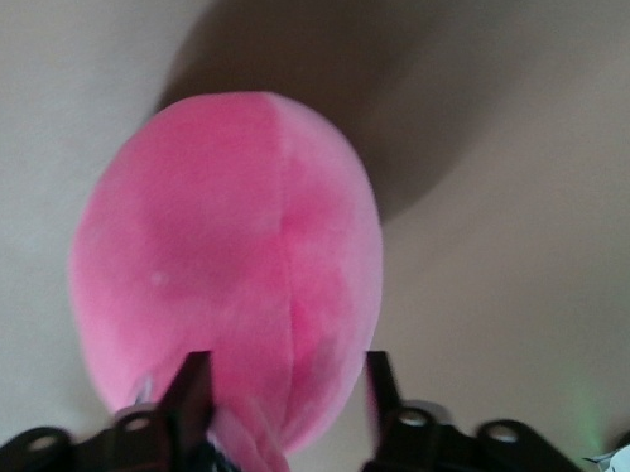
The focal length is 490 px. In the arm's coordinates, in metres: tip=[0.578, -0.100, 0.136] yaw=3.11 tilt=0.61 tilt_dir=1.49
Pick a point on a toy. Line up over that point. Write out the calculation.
Toy: at (230, 258)
Where the gripper would land: (287, 374)
Gap right in the picture ≈ -0.020 m
Gap up in the picture ≈ 0.027 m
Picture right, in the arm's axes = (cos(yaw), sin(yaw)) = (cos(3.11), sin(3.11)) = (-1.000, 0.032)
Picture up, in the arm's axes = (-sin(yaw), cos(yaw)) = (-0.032, -1.000)
Move = gap right * picture right + gap up * picture up = -0.020 * (-1.000, 0.032) + 0.027 * (-0.032, -1.000) = (0.019, -0.028) m
New position = tip + move = (0.578, -0.100) + (0.019, -0.028) = (0.597, -0.128) m
Distance to move = sqrt(0.019^2 + (-0.028)^2) = 0.034 m
Lined up to begin with (within 0.02 m)? 0.034 >= 0.02, so no
